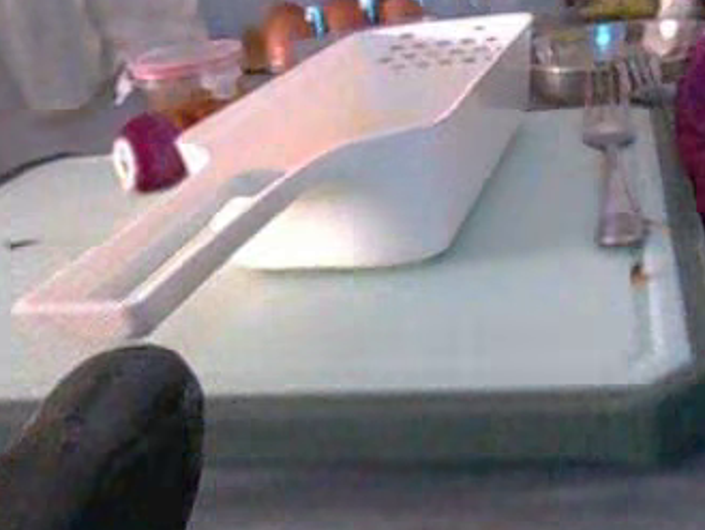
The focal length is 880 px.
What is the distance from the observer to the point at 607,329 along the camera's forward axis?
9.42 inches

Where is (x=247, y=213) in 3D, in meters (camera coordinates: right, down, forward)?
(-0.026, -0.013, 0.222)

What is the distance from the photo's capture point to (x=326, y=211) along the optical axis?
0.290 m

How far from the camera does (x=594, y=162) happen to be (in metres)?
0.375

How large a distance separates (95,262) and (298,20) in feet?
1.718

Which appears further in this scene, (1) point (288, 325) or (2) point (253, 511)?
(1) point (288, 325)

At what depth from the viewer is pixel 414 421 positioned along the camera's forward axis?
23.0cm

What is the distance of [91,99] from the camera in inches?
36.18

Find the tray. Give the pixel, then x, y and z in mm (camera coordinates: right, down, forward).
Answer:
(380,329), at (9, 20, 264)

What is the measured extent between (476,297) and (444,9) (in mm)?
517

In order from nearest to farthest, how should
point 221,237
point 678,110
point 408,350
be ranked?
point 221,237 < point 408,350 < point 678,110

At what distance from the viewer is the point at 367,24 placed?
0.693 m

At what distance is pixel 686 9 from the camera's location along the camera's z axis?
26.29 inches

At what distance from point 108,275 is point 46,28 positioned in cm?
75.0

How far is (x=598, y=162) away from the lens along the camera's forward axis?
374mm

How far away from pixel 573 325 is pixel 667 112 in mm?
228

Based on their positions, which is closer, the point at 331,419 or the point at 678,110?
the point at 331,419

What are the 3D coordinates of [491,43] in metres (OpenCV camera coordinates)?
(0.072, -0.113, 0.453)
